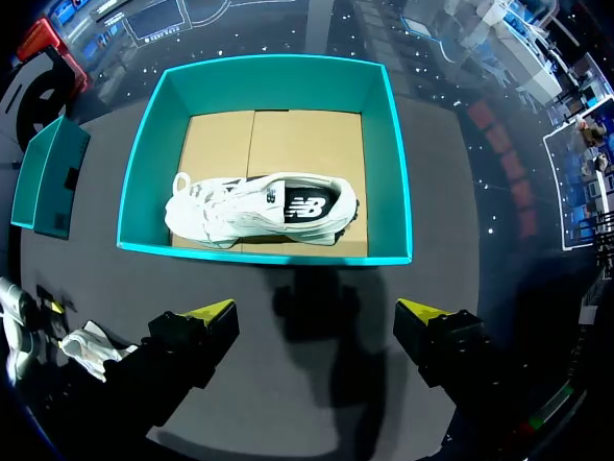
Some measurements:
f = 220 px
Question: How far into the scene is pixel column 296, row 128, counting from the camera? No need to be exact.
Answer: Approx. 38 centimetres.

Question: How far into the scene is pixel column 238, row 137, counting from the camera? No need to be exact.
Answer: Approx. 37 centimetres.

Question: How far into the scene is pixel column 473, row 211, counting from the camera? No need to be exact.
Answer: Approx. 40 centimetres.

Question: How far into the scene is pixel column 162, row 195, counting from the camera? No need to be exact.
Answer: Approx. 32 centimetres.

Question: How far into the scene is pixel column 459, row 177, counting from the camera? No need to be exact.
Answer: Approx. 40 centimetres.

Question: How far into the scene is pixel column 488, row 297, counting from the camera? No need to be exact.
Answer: Approx. 37 centimetres.

